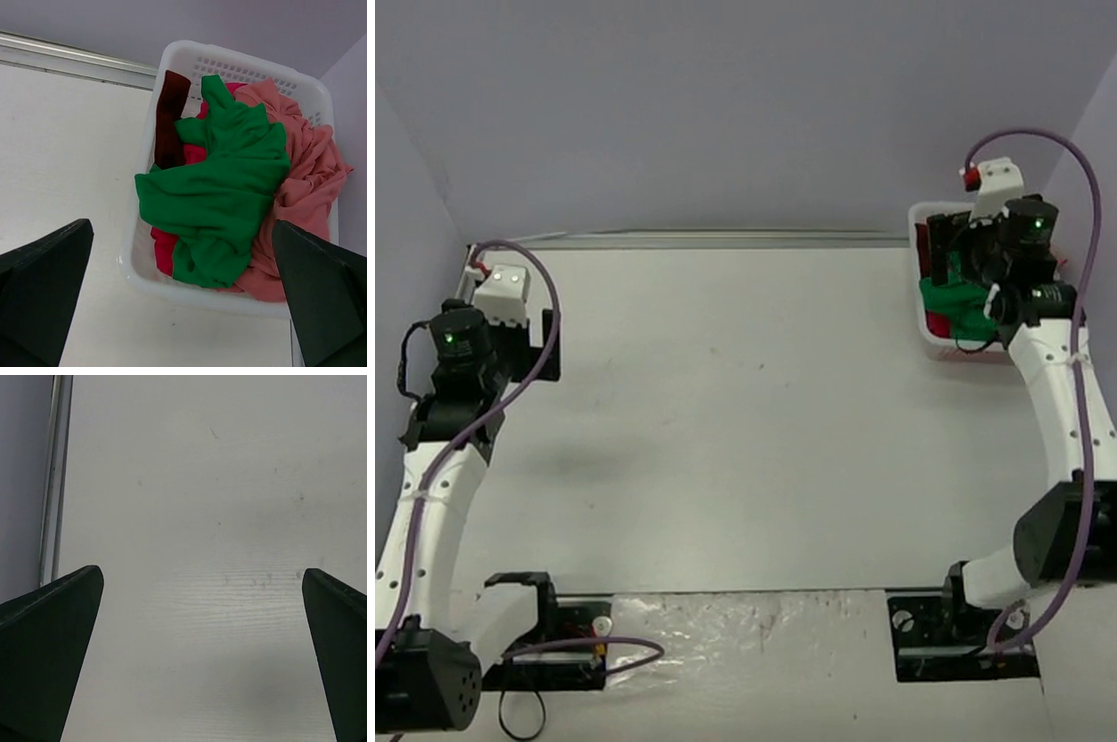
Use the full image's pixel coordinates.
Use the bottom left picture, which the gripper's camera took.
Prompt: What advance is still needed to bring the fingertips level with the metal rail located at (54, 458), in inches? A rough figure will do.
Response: Around 12 in forward.

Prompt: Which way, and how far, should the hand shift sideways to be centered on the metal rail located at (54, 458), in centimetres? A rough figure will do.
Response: I'd say 21 cm to the left.

